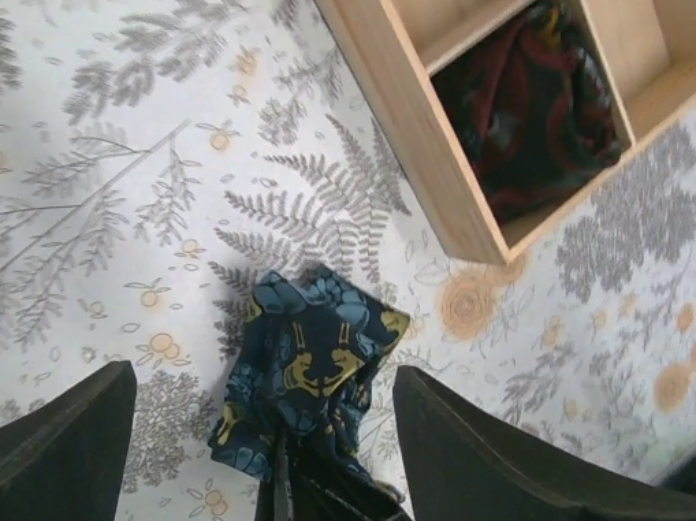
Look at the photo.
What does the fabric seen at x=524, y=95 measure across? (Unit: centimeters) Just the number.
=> 7.9
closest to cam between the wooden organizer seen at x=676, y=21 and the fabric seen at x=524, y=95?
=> fabric
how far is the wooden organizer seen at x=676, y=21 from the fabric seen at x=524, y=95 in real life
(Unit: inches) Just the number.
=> 7.2
